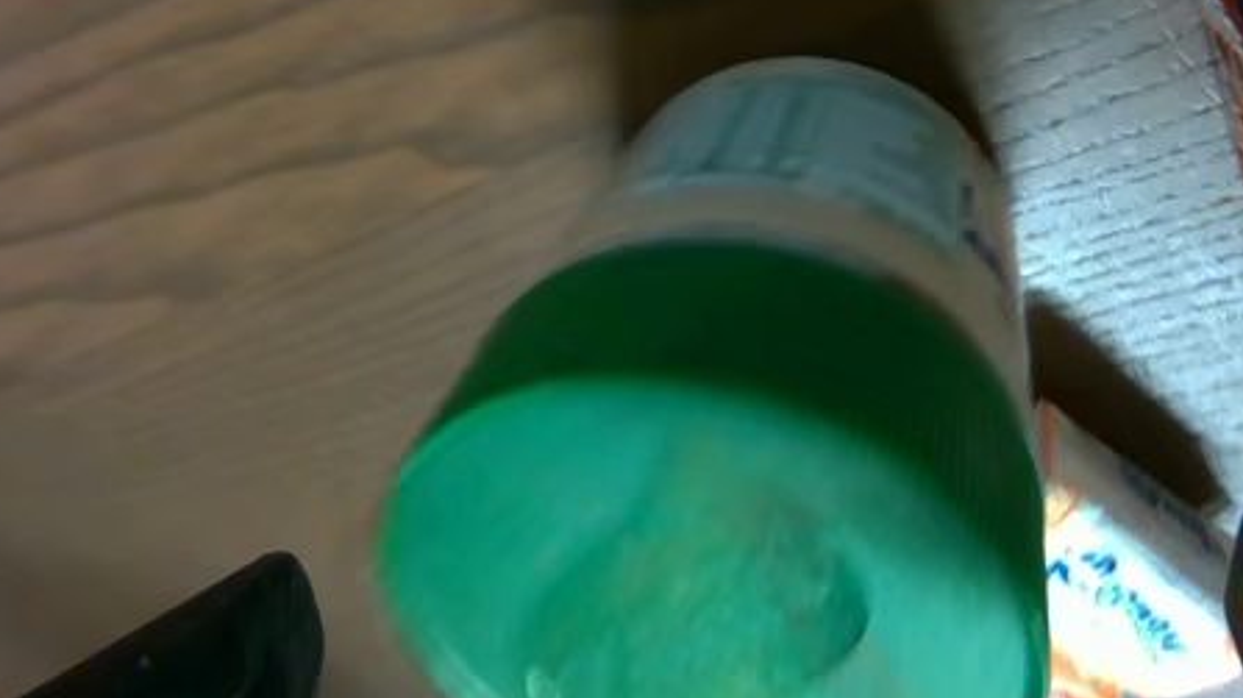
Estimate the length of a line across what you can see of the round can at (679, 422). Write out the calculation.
Actual size ≈ 5.5 cm
Edge pixels: (435, 422), (1027, 422)
Size in pixels = 1027 − 435 = 592 px
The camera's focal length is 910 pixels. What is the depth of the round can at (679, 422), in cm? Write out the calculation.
Distance = focal length × actual size / size in pixels = 910 × 5.5 / 592 = 8.5 cm
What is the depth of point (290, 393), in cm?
20.5
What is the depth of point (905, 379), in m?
0.077
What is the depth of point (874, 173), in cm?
10.4
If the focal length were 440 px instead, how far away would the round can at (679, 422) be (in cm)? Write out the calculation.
Distance = focal length × actual size / size in pixels = 440 × 5.5 / 592 = 4.1 cm
